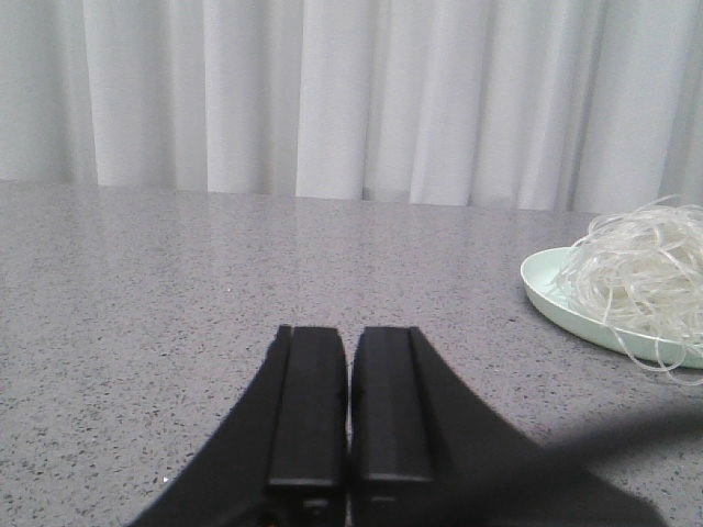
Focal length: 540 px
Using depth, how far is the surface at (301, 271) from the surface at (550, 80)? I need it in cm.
41.2 centimeters
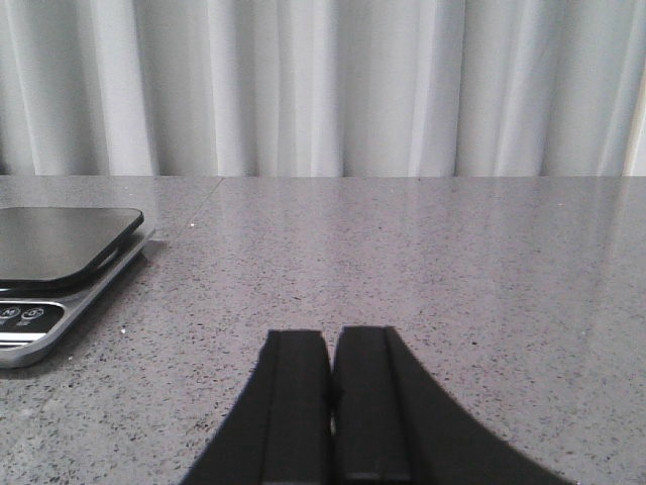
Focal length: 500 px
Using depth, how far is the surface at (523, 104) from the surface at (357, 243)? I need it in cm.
37.6 centimeters
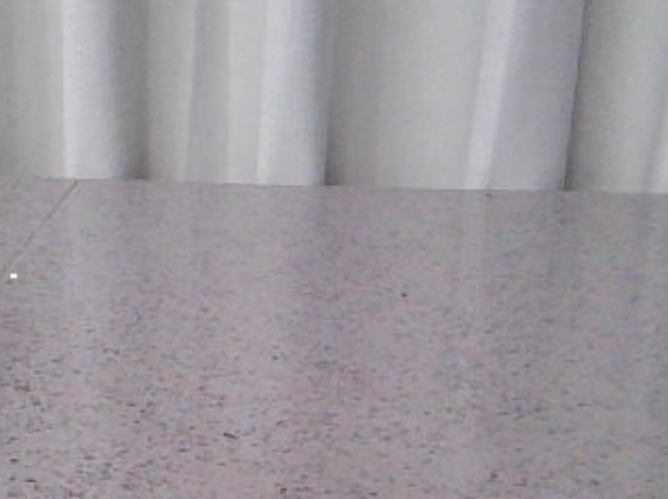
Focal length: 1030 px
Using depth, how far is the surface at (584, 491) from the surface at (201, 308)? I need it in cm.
20.6 centimeters
